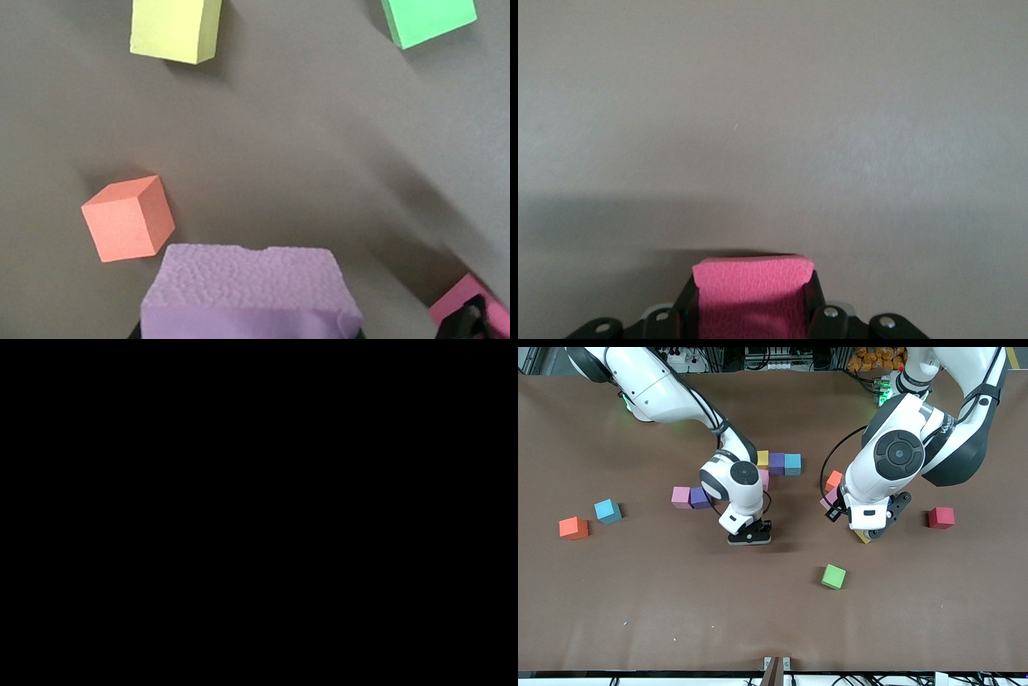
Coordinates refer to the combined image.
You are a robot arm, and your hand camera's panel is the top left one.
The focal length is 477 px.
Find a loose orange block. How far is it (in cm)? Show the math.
Position in the image: (128, 218)
Opposite edges: (91, 233), (169, 208)
Span in pixels = sqrt((169 - 91)**2 + (233 - 208)**2) = 82 px
Actual span ~ 8.0 cm
Distance from the camera = focal length * actual span / span in pixels = 477 * 8.0 / 82 = 46.5 cm
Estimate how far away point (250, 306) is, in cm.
13.0
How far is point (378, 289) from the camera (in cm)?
50.5
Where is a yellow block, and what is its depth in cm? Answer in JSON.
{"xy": [176, 18], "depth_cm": 38.8}
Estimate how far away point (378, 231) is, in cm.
48.6
